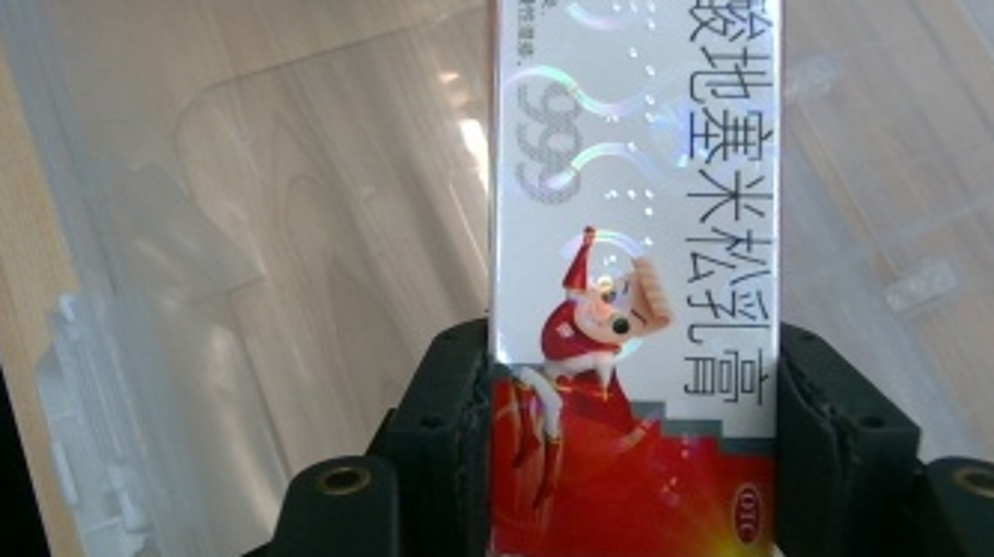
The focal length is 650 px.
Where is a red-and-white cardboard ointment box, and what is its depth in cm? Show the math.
Position in the image: (638, 52)
Edges: (495, 265), (775, 267)
Span in pixels = √((775 - 495)² + (267 - 265)²) = 280 px
Actual span ≈ 3.9 cm
Distance from the camera = focal length × actual span / span in pixels = 650 × 3.9 / 280 = 9.1 cm
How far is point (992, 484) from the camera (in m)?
0.068
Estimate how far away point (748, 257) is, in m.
0.090
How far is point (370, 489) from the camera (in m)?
0.067
